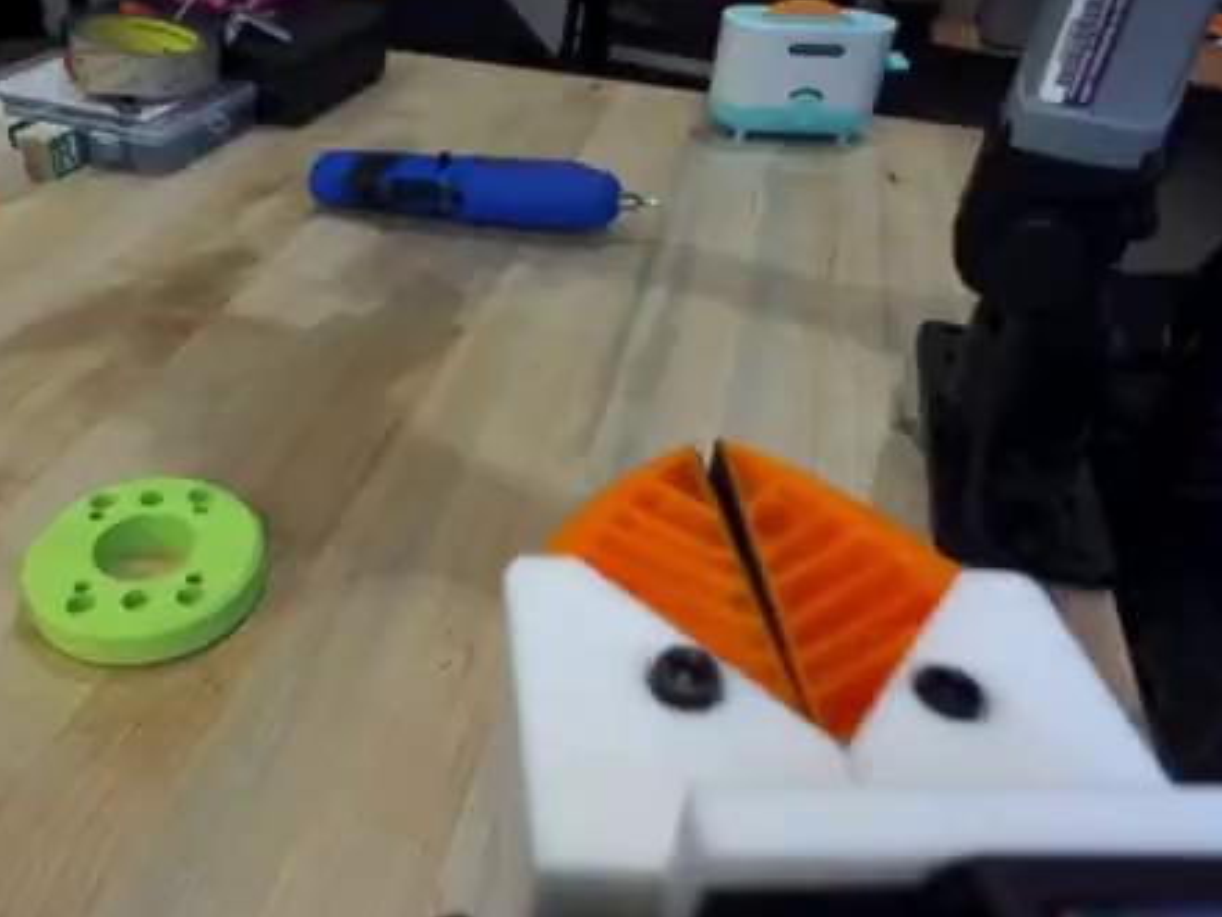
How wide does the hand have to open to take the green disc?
around 87 mm

